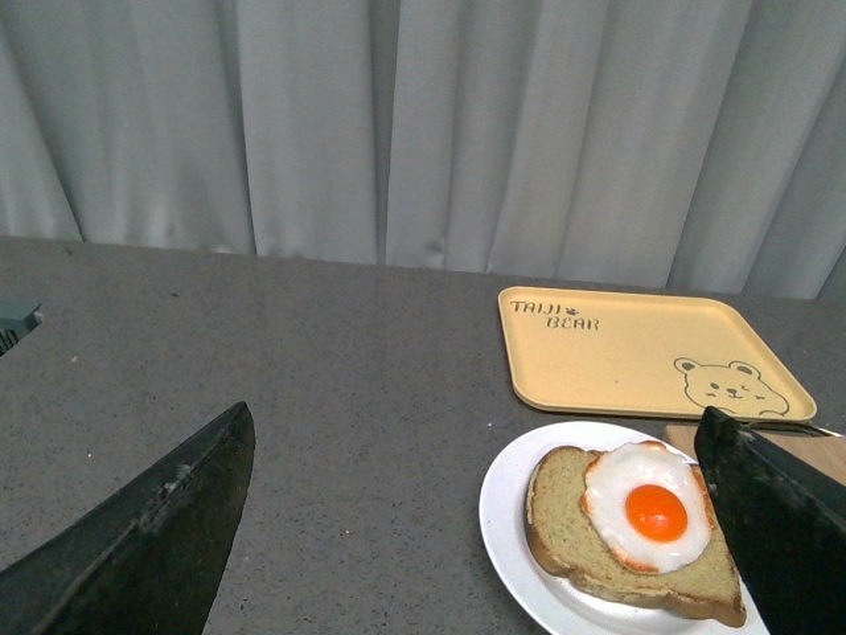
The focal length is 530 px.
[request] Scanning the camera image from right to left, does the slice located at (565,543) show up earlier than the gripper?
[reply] Yes
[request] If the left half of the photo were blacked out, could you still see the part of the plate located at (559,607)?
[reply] Yes
